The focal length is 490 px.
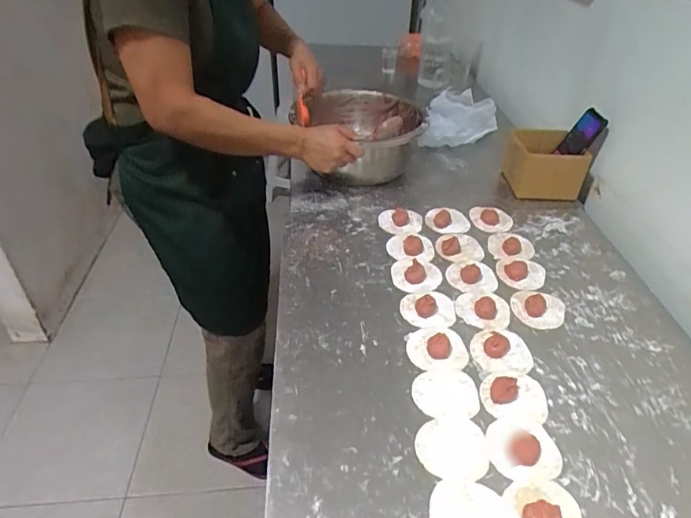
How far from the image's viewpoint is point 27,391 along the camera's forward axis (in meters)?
1.632

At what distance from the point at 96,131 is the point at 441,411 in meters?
0.861

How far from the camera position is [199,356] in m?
1.660

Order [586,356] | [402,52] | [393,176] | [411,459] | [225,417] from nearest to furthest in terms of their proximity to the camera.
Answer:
[411,459] → [586,356] → [393,176] → [225,417] → [402,52]

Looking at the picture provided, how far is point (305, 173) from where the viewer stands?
1002 mm

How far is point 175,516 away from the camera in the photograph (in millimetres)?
1268

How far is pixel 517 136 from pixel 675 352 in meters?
0.542

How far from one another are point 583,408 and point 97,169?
0.984 m

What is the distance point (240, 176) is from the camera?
1.014m

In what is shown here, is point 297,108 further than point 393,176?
No

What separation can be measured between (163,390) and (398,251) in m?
1.107

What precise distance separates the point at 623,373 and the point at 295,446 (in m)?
0.443

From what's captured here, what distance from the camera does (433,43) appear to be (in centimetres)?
127.9

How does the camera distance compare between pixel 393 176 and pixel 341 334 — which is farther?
pixel 393 176

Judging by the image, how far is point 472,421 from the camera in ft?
1.911

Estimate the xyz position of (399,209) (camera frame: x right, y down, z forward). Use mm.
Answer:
(101, -93, 906)

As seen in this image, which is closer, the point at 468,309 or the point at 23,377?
the point at 468,309

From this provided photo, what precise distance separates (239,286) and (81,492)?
2.331 feet

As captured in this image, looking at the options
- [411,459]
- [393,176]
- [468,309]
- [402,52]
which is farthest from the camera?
[402,52]

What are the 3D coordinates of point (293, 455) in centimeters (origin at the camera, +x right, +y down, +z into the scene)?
(-5.8, 22.1, 55.5)

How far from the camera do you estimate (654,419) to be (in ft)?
1.928

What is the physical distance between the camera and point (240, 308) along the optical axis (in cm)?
117.1

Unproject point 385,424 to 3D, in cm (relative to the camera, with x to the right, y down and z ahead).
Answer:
(4.8, 19.9, 58.6)
